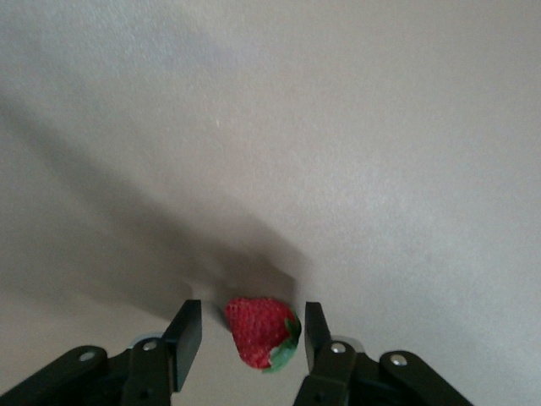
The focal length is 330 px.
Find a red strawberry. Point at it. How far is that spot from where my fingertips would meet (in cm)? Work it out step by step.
Where the fingertips would meet: pixel (252, 330), depth ≈ 16.4 cm
Red strawberry: pixel (265, 327), depth ≈ 14.4 cm
Forward = object depth - fingertip depth = 14.4 - 16.4 = -2.0 cm
Right of the fingertips ≈ 0.7 cm
Down from the fingertips ≈ -0.9 cm
Straight-line distance = √(forward² + right² + down²) = √((-2.0)² + 0.7² + (-0.9)²) = 2.3 cm
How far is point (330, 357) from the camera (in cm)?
11.0
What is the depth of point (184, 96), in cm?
13.7
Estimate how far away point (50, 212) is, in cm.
14.0
